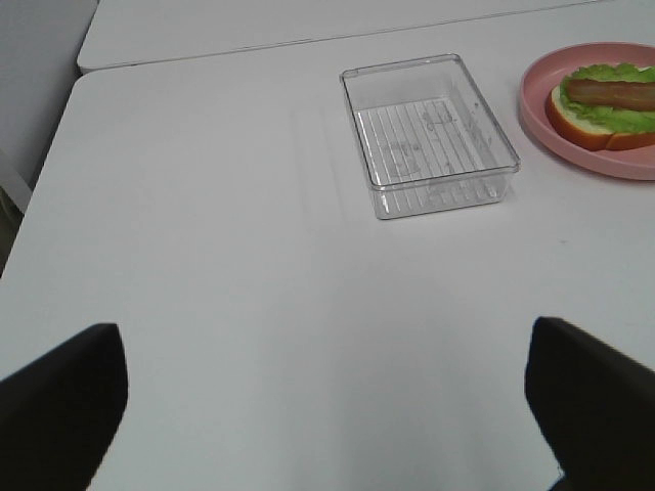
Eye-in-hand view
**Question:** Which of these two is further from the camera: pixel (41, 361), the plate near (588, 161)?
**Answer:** plate near (588, 161)

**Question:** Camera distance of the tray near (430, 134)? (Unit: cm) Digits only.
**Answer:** 55.1

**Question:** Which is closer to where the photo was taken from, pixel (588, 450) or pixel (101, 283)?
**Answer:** pixel (588, 450)

